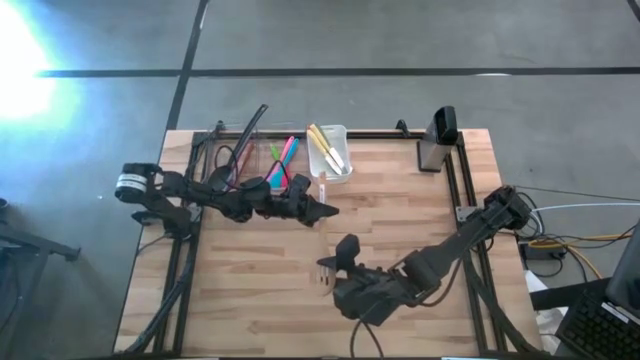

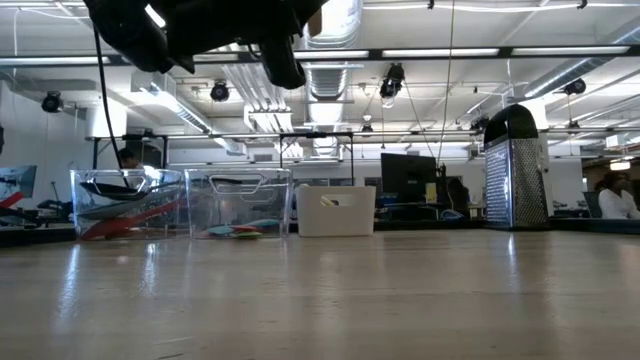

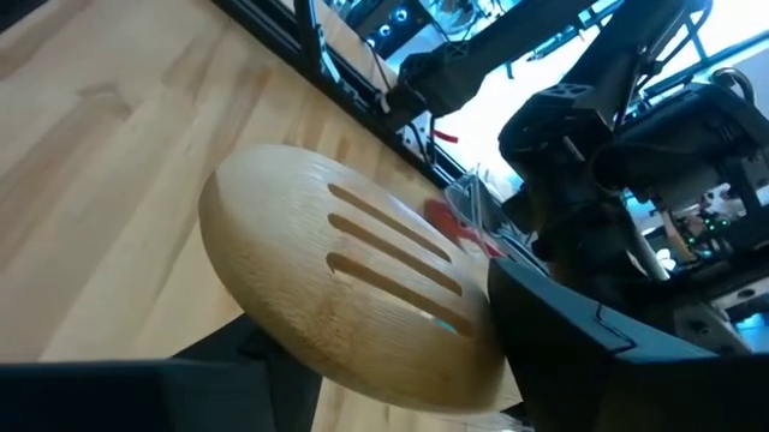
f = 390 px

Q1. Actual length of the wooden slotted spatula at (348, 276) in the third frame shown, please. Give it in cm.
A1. approx. 7.6 centimeters

